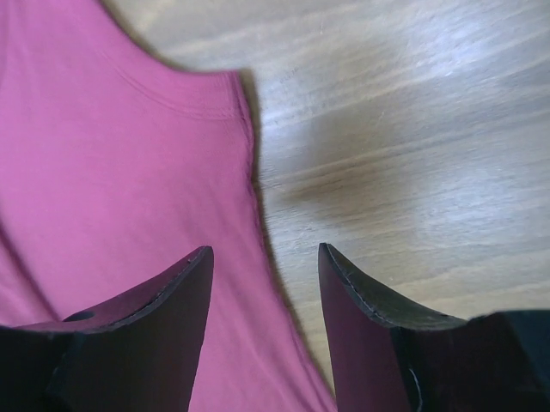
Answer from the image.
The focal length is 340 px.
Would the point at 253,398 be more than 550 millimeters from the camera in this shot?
nope
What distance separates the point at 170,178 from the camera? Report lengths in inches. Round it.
8 inches, roughly.
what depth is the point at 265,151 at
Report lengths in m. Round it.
Roughly 0.17 meters.
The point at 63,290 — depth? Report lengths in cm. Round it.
I'd say 24 centimeters.
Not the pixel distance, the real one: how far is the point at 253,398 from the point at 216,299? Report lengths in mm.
~82 millimeters
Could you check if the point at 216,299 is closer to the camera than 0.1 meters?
nope
